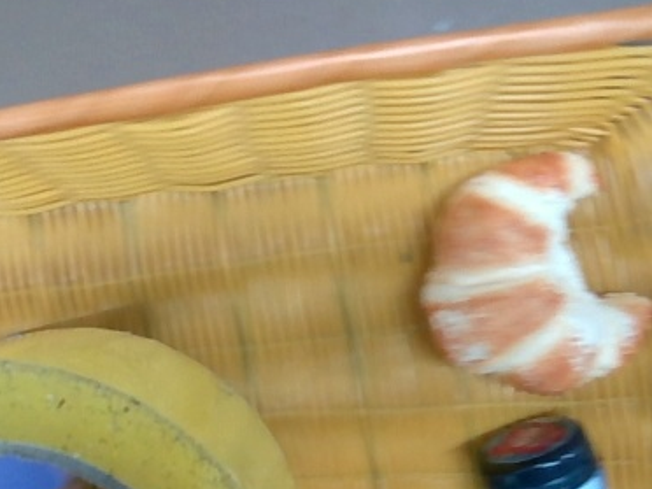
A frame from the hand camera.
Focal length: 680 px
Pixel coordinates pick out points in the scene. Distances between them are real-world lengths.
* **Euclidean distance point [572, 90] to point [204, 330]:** 7.2 in.
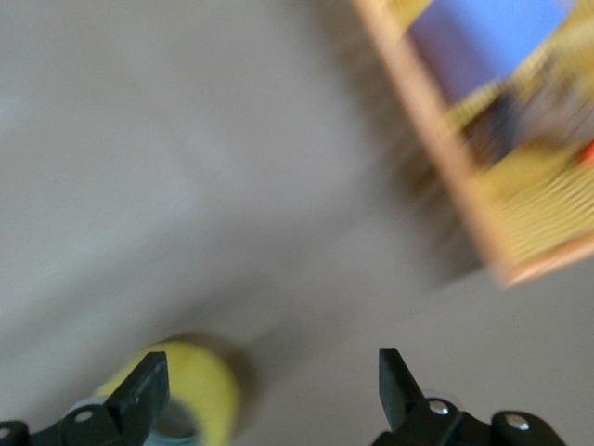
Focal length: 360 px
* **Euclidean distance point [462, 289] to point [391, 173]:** 4.3 in.
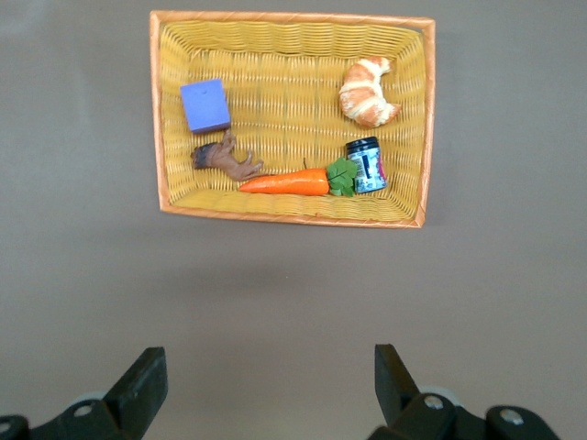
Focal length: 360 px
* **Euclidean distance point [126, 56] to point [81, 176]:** 8.3 in.
